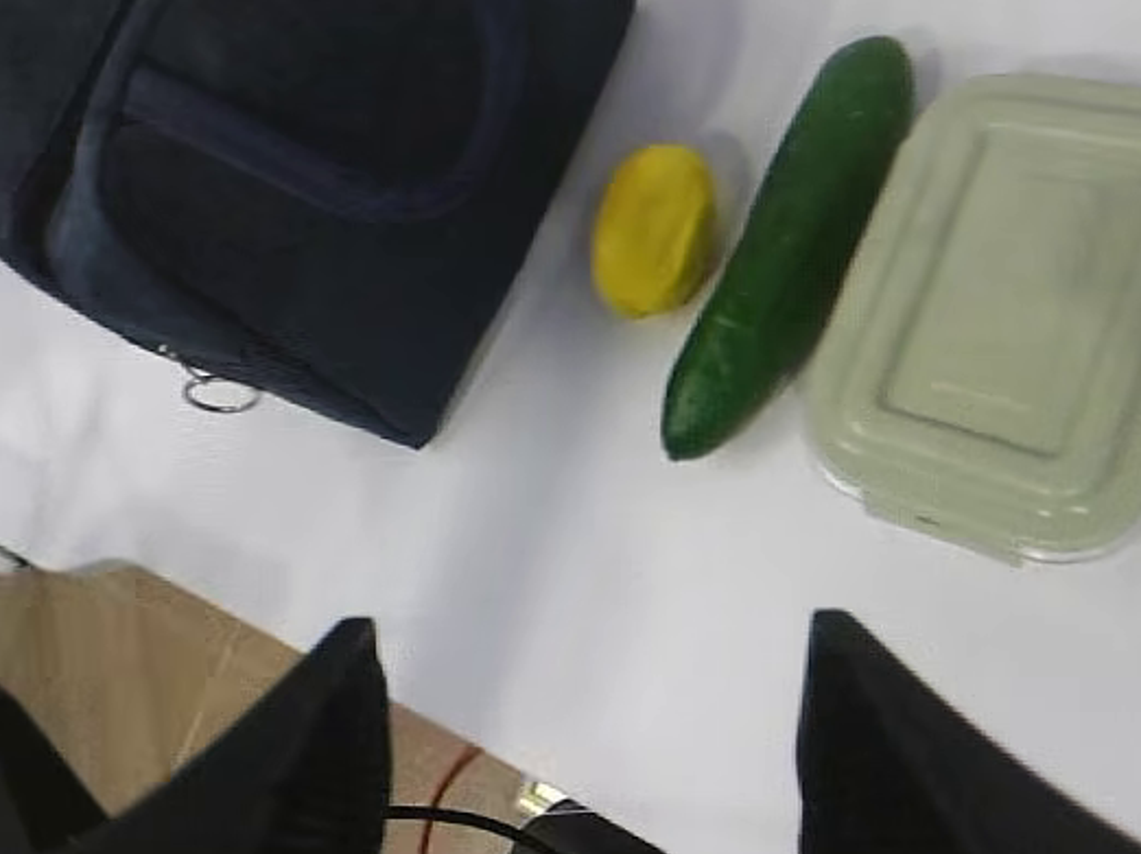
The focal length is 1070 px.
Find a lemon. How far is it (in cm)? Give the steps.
Location: (650, 228)
Opposite edges: (655, 145), (655, 315)
Size in pixels = 315 - 145 = 170 px
Actual size: about 6.4 cm
Depth = focal length * actual size / size in pixels = 1070 * 6.4 / 170 = 40.3 cm
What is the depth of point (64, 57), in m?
0.34
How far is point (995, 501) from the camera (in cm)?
30.0
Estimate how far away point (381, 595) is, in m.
0.45
